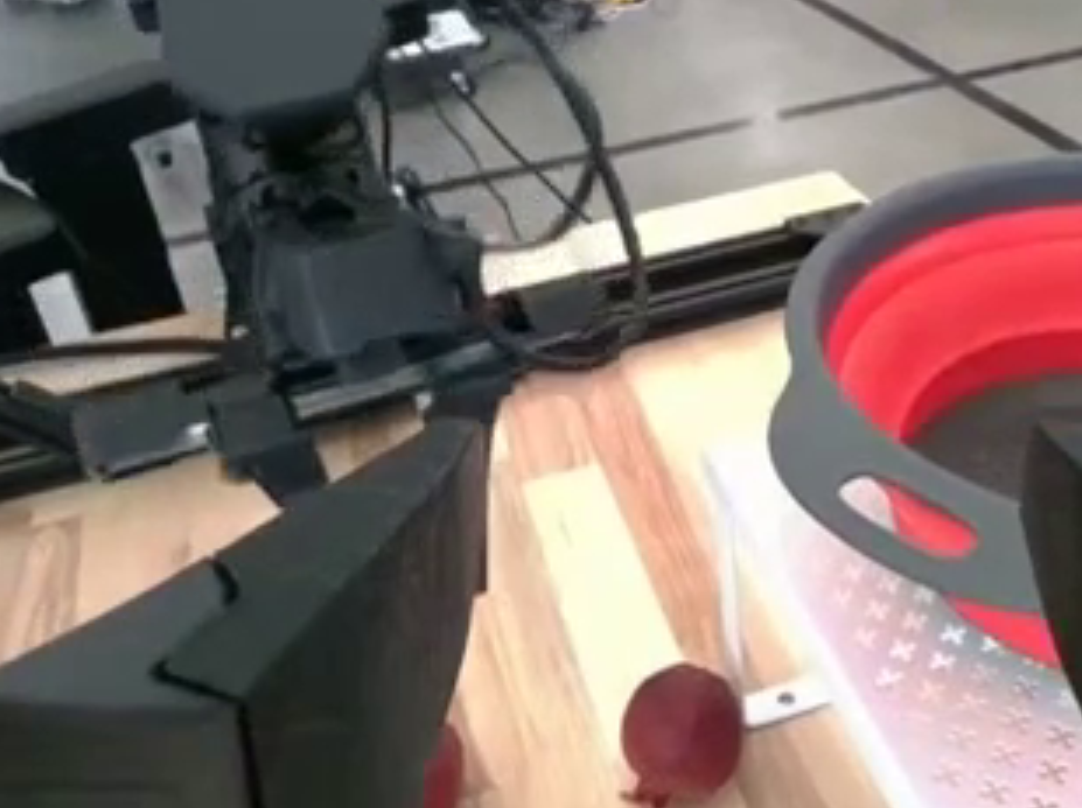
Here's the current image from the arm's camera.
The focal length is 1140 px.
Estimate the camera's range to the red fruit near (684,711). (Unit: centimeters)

approx. 42.6 centimeters

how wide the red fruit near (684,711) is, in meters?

approx. 0.046 meters

